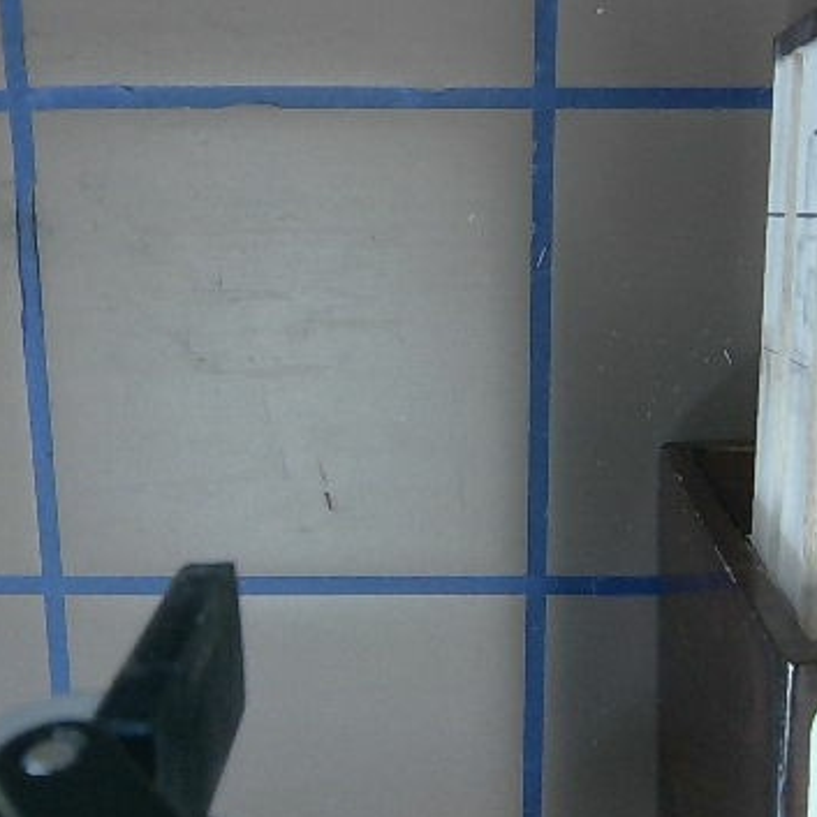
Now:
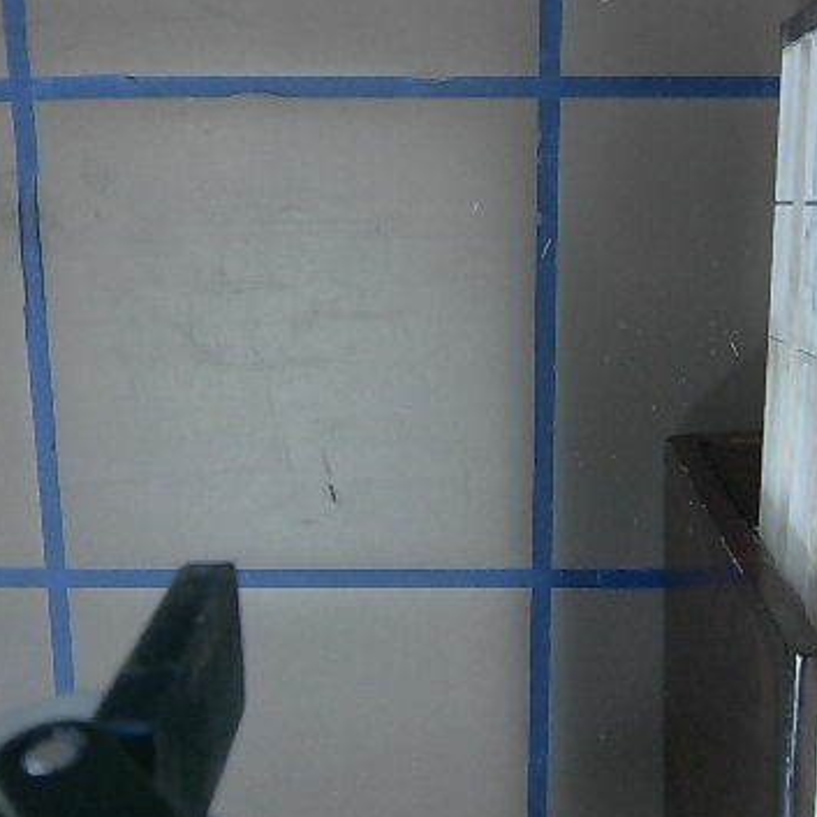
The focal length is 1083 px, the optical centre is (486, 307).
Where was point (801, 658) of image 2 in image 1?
[793, 666]
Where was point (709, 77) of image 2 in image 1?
[703, 88]
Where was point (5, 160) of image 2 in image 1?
[3, 170]
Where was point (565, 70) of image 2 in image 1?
[560, 81]
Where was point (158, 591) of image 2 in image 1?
[155, 597]
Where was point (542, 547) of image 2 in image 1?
[537, 554]
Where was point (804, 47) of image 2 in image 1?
[796, 61]
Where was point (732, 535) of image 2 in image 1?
[726, 543]
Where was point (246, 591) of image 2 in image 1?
[244, 597]
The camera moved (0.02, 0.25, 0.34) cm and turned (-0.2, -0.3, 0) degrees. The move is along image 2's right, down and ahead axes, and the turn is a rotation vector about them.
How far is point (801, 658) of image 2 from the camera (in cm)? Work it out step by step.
Same point in image 1: (793, 666)
Lens distortion: small
With the camera's turn undone = (793, 666) rotated by (0.2, 0.3, 0) degrees = (799, 662)
Disparity in y = 662 - 658 = 4 px, too small to triangulate
Estimated depth ~ 31.0 cm
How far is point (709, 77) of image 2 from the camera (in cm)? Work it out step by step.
Same point in image 1: (703, 88)
Lens distortion: small
With the camera's turn undone = (703, 88) rotated by (0.2, 0.3, 0) degrees = (709, 84)
Disparity in y = 84 - 77 = 7 px, too small to triangulate
Estimated depth ~ 48.6 cm
